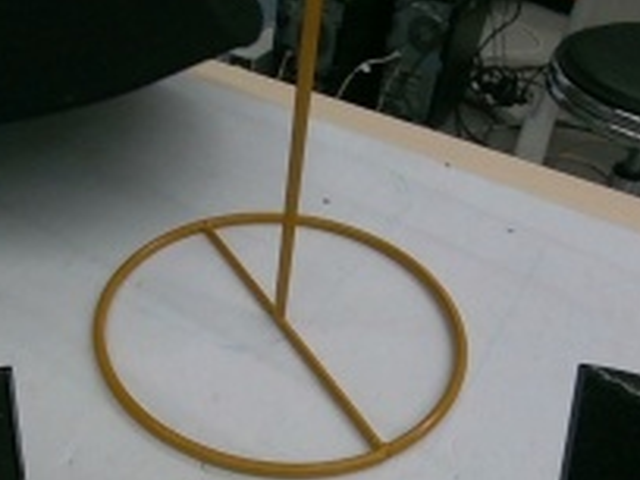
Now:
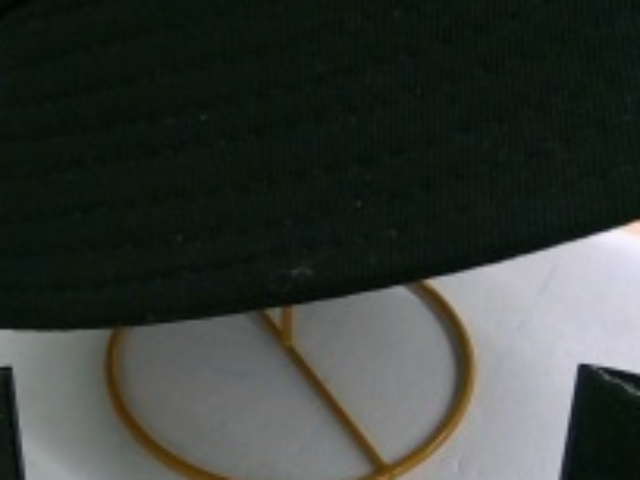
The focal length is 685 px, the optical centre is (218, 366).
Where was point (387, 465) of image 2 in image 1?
[383, 444]
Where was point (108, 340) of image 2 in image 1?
[94, 307]
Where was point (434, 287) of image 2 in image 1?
[426, 268]
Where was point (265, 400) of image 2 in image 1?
[258, 375]
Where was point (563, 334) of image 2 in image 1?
[551, 320]
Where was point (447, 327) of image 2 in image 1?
[440, 309]
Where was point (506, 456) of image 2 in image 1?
[498, 438]
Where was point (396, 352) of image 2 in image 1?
[389, 332]
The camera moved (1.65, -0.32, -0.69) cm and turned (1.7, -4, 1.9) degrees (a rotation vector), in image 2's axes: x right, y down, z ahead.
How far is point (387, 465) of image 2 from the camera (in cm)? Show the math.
In image 1: (383, 444)
Lens distortion: small
Without the rotation = (383, 444) rotated by (-1.7, 4, -1.9) degrees = (438, 460)
Shift in x = 438 - 387 = 51 px
Pixels from centre = 438 - 218 = 220 px
Depth = (focal length · move right - pixels from centre · move ahead) / shift = (685 · 1.65 - 220 · (-0.69)) / 51 = (1130.25 - (-151.8)) / 51 = 1282.05 / 51 = 25.1 cm
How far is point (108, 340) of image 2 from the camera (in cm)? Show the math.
In image 1: (94, 307)
Lens distortion: small
Without the rotation = (94, 307) rotated by (-1.7, 4, -1.9) degrees = (142, 331)
Shift in x = 142 - 108 = 34 px
Pixels from centre = 142 - 218 = -76 px
Depth = (focal length · move right - pixels from centre · move ahead) / shift = (685 · 1.65 - (-76) · (-0.69)) / 34 = (1130.25 - 52.44) / 34 = 1077.81 / 34 = 31.7 cm
